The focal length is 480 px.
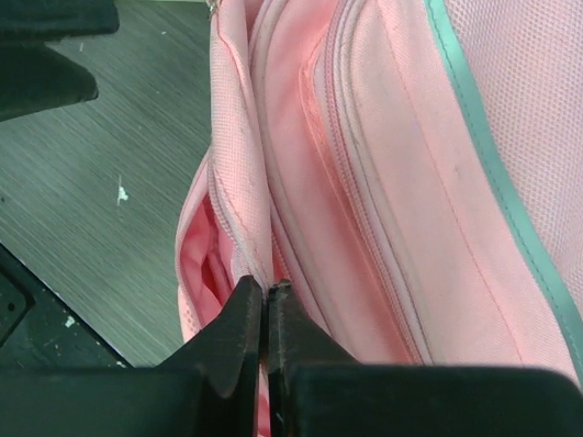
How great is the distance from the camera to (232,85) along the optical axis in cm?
12.8

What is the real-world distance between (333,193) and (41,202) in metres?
0.31

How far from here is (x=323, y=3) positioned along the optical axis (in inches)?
6.19

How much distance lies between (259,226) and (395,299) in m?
0.06

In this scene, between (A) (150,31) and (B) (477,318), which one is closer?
(B) (477,318)

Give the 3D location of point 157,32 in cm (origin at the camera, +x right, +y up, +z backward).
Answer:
(-10.3, 14.2, -36.2)

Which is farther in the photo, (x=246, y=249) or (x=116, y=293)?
(x=116, y=293)

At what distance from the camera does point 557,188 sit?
0.496 ft

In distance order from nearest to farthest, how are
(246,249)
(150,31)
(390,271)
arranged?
1. (246,249)
2. (390,271)
3. (150,31)

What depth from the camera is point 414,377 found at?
3.4 centimetres

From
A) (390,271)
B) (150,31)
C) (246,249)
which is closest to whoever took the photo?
(246,249)

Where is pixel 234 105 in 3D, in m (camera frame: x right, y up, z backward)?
(-0.016, 0.031, -0.129)

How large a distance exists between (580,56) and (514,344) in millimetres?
93

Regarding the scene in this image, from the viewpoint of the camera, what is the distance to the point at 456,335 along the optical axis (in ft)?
0.52

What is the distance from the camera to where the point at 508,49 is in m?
0.15

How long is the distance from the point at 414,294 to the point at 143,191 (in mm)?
264

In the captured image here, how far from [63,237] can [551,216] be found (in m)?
0.35

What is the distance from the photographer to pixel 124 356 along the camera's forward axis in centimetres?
36.7

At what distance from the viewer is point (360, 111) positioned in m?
0.15

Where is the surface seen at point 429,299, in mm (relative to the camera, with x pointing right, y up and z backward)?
(45, -26, -156)

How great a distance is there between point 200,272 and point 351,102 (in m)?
0.07

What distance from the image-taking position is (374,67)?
0.15 meters

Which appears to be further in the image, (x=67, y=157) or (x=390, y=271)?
(x=67, y=157)
